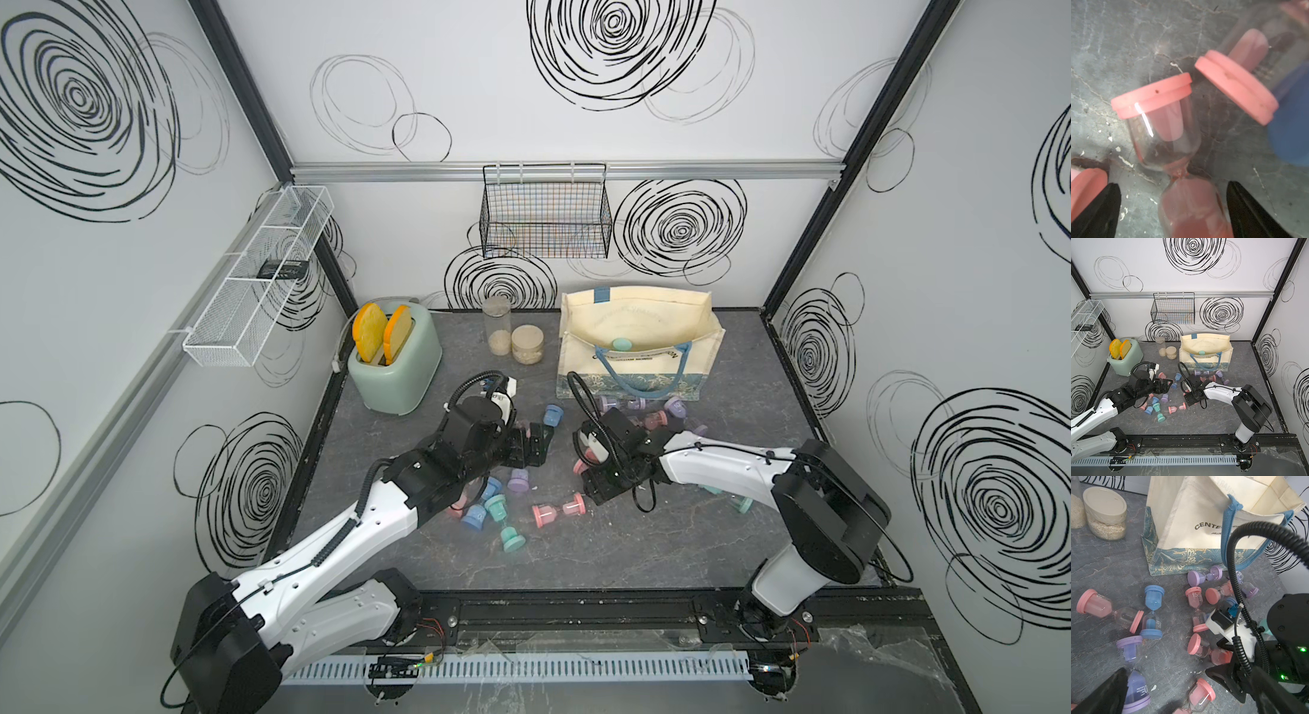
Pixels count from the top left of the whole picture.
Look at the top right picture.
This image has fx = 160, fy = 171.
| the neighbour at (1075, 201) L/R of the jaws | left |
